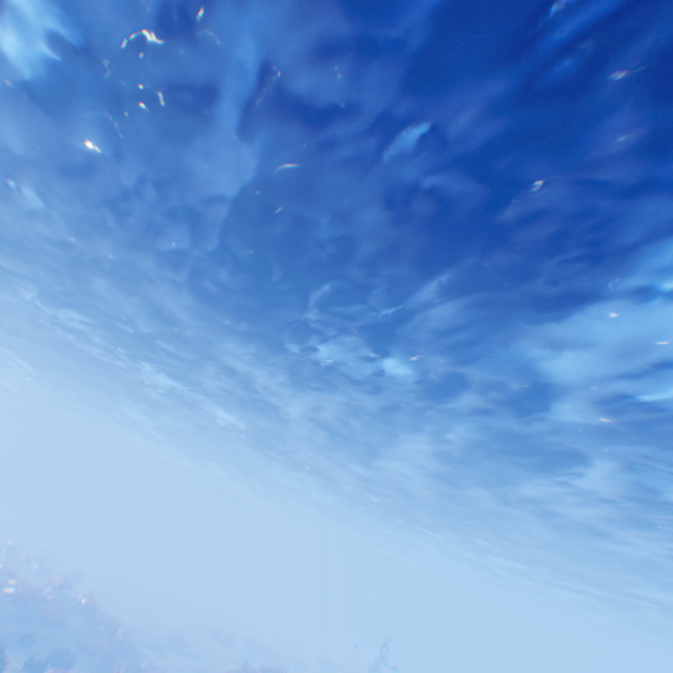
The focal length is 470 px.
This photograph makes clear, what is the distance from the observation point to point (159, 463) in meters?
67.5

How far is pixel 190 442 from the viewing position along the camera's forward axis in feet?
135

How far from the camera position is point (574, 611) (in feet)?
174

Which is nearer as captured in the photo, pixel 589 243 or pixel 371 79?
pixel 371 79

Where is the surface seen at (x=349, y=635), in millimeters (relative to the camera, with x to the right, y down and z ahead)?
(1944, 48421, 74780)

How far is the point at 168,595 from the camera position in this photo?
142 ft

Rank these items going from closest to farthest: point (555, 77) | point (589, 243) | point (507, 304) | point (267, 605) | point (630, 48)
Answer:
point (630, 48), point (555, 77), point (589, 243), point (507, 304), point (267, 605)

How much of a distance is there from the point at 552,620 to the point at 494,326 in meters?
79.1

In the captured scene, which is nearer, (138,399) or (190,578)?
(138,399)

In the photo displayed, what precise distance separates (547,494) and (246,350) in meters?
14.3

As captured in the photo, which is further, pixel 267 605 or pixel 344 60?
pixel 267 605

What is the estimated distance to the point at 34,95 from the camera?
9549mm

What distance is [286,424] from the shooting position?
2511cm

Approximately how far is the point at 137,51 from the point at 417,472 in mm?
21807

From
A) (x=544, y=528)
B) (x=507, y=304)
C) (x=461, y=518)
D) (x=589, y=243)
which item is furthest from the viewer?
(x=461, y=518)

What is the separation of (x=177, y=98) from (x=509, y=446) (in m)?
15.3

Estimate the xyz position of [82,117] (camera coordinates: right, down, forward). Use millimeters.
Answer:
(-5242, -4473, 9678)

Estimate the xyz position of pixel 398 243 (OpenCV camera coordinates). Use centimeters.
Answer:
(124, -188, 995)

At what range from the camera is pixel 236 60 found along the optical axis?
24.5 ft

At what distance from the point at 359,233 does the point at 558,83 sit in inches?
177

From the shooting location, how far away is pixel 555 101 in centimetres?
658

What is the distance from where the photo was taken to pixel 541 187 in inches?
306

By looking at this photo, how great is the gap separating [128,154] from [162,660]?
26.6m
